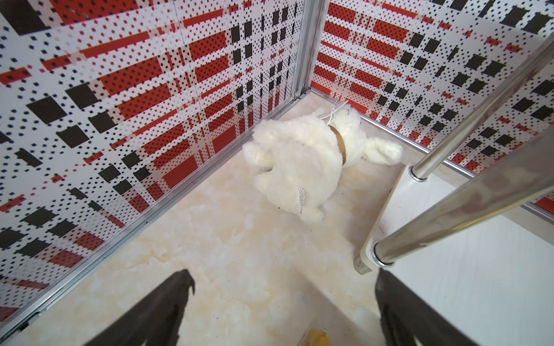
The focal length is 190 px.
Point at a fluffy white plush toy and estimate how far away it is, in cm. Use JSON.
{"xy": [297, 160], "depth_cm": 25.8}
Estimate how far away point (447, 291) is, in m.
0.231
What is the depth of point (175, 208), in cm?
32.1
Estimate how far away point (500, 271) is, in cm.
25.1
